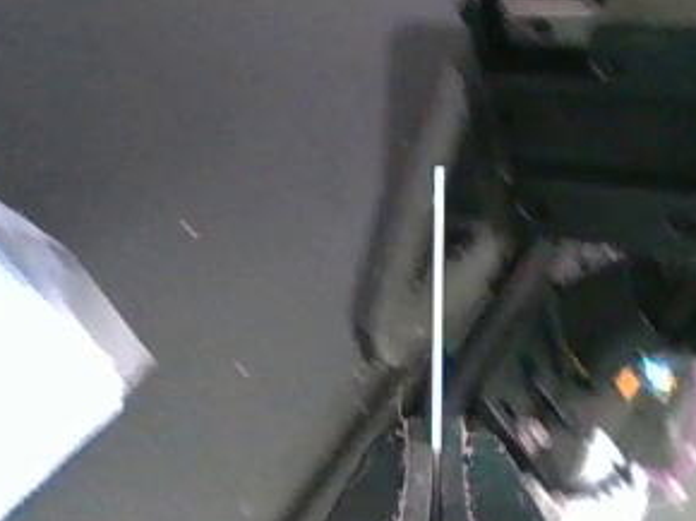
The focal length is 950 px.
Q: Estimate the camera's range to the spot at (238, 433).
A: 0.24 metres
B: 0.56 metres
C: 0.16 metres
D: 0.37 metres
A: D
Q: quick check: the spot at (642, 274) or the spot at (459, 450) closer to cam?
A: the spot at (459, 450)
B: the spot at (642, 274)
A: A
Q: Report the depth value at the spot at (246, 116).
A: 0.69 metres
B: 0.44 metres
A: B
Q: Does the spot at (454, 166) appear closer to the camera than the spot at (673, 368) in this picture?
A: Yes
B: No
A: A
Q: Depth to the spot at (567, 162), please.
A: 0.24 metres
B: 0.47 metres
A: A
